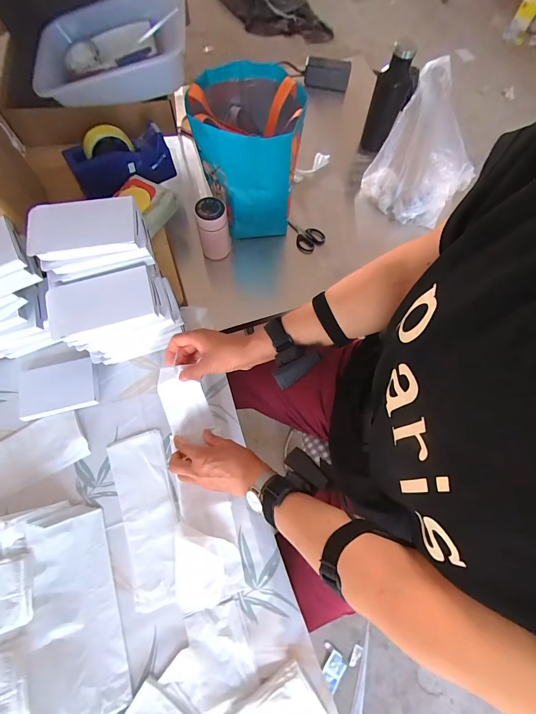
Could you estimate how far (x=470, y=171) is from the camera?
0.770 meters

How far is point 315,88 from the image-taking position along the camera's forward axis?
0.976m

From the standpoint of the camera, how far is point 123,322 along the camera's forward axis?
47.4 cm

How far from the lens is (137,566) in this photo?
482 mm

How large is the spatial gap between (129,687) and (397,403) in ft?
1.724

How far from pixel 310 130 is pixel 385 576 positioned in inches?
42.87

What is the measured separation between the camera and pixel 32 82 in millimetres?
664

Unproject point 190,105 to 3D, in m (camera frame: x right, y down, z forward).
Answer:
(-0.143, -0.464, 0.587)

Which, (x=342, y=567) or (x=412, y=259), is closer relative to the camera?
(x=342, y=567)

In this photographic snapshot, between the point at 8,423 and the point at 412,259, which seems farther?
the point at 8,423

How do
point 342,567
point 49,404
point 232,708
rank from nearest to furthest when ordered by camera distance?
point 342,567 → point 232,708 → point 49,404

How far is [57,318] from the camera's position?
0.454 m

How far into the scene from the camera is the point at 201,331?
1.585 ft

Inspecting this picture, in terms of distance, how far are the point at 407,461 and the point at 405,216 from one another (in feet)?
2.316

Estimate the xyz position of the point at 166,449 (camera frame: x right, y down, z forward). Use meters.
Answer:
(-0.172, 0.157, 0.540)

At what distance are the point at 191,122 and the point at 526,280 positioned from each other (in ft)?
2.015

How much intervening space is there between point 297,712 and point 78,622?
1.047ft

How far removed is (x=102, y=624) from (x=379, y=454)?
463 millimetres

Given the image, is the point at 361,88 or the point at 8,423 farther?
the point at 361,88

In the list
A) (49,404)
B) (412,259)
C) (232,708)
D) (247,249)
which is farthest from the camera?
(247,249)

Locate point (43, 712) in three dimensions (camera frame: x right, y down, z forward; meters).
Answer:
(-0.270, 0.429, 0.385)

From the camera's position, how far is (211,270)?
74.9 cm

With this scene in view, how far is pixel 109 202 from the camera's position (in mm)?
491
